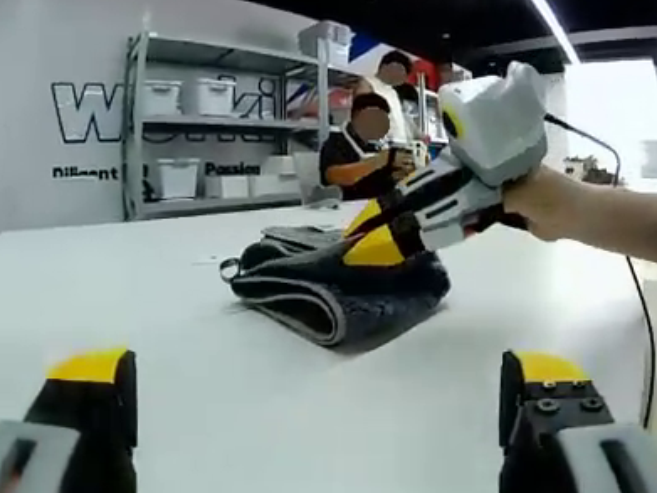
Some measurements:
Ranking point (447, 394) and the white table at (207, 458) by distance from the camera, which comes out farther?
point (447, 394)

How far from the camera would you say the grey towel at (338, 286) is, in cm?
31.4

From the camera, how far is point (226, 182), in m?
2.573

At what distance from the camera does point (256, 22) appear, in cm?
311.7

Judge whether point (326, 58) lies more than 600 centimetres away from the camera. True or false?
False.

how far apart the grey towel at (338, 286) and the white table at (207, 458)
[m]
0.189

